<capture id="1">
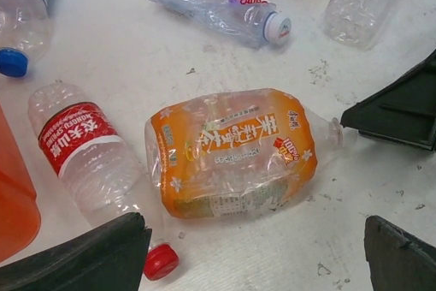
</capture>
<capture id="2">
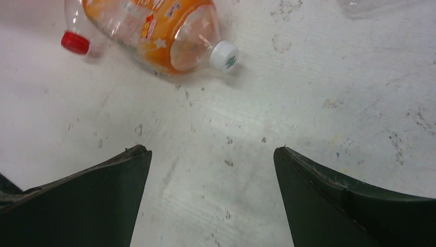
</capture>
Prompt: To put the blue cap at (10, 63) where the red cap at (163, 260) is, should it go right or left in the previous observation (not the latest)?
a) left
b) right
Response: b

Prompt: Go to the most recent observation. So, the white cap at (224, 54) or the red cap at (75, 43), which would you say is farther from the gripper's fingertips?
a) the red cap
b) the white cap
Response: a

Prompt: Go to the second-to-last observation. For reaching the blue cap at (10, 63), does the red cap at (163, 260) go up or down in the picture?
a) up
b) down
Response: a

